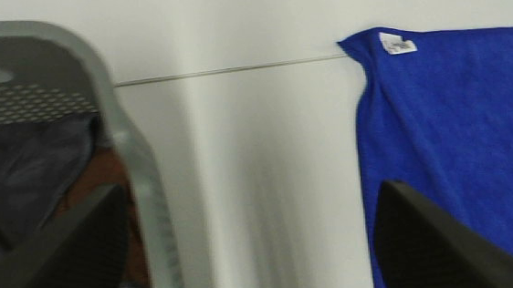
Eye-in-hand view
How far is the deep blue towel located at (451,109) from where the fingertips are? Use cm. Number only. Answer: 37.2
